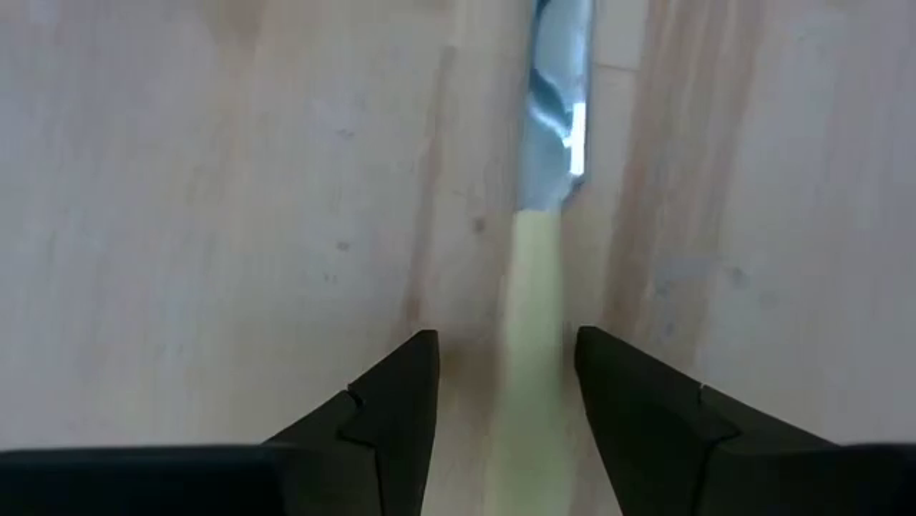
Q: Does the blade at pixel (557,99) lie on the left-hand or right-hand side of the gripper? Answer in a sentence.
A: Measured against the claw, the blade at pixel (557,99) lies right.
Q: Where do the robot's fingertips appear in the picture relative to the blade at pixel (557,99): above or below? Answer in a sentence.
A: In the picture, the robot's fingertips are below the blade at pixel (557,99).
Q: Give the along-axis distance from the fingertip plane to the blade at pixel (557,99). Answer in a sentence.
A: Looking down the gripper's axis, the fingertips are behind the blade at pixel (557,99) by 1.5 centimetres.
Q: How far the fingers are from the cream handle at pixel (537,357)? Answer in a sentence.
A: The distance separating the cream handle at pixel (537,357) from the fingertips is 0.8 centimetres.
